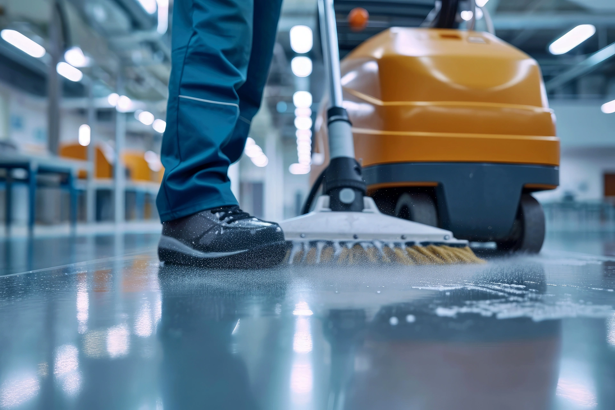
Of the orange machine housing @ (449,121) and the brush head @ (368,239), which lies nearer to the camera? The brush head.
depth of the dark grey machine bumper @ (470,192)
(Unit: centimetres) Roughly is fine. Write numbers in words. One hundred fifty-one centimetres.
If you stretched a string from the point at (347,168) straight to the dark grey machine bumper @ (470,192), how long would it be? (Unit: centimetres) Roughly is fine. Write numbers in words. Thirty-four centimetres.
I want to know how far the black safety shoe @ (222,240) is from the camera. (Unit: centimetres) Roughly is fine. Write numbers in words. One hundred twenty-two centimetres.
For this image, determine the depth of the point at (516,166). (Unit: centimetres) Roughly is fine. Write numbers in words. One hundred fifty-five centimetres.
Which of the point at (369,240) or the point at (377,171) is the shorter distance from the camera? The point at (369,240).
